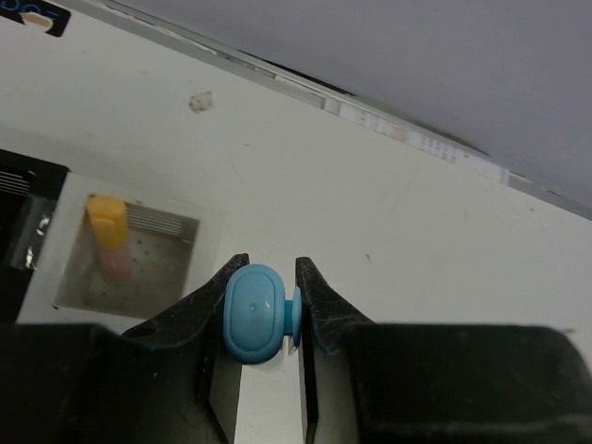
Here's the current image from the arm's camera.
### The held blue marker seen at <257, 314> vs the point at <258, 140>, which is nearer the lens?
The held blue marker seen at <257, 314>

### The point at <96, 239> vs the point at <311, 329>, which is nearer the lens?
The point at <311, 329>

### The point at <432, 308> vs the point at <521, 246>, which is nearer the lens?
The point at <432, 308>

### Estimate depth: the point at <313, 242>.
Roughly 43.4 centimetres

